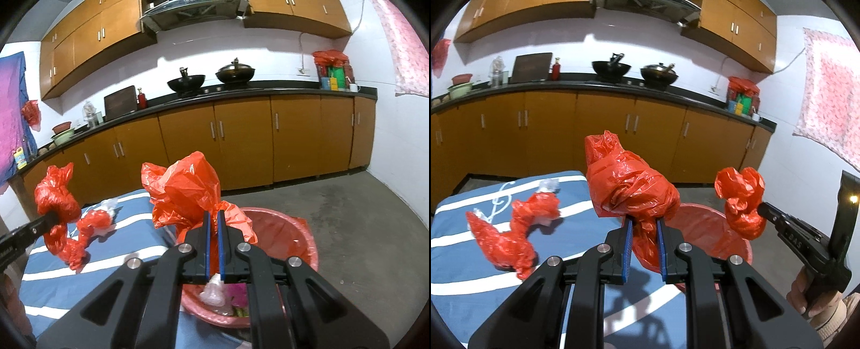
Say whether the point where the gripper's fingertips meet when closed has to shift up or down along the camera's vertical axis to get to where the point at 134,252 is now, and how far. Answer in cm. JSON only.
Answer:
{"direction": "down", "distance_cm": 13.2}

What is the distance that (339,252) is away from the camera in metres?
0.621

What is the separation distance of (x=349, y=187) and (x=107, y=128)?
2034mm

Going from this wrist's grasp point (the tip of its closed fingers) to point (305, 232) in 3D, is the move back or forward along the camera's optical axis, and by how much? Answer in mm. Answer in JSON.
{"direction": "forward", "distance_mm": 155}

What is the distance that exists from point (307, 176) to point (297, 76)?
3.386ft

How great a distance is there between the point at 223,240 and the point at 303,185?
1382 millimetres

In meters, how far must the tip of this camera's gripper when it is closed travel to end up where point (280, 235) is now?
0.291

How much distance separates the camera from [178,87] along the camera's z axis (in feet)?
3.650

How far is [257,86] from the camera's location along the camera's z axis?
1388mm

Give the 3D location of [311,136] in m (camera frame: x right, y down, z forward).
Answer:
(0.735, -0.291, 1.055)

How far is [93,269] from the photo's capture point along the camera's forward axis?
9.90 inches

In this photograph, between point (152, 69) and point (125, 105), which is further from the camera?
point (125, 105)

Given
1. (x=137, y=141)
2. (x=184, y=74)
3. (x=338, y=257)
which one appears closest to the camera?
(x=338, y=257)

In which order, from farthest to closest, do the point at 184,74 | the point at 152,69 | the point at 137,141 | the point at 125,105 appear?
the point at 125,105 → the point at 152,69 → the point at 137,141 → the point at 184,74

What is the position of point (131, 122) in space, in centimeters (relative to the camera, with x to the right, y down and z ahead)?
(-59.2, -38.1, 102.9)

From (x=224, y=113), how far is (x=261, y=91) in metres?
0.278

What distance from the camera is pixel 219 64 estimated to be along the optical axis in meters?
1.315

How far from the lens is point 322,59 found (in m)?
1.061

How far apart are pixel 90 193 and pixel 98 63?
1390mm

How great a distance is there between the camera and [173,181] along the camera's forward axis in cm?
11.4

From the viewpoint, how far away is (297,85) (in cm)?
134.5

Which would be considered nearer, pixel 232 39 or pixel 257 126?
pixel 257 126

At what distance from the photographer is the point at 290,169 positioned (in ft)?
3.912

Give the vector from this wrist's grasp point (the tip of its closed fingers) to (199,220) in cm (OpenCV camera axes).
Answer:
(-1.2, -0.2, -0.6)

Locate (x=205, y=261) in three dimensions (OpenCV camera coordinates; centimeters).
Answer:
(-0.4, 4.0, 7.0)

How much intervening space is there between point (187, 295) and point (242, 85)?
132.7 cm

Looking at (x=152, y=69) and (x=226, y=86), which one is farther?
(x=152, y=69)
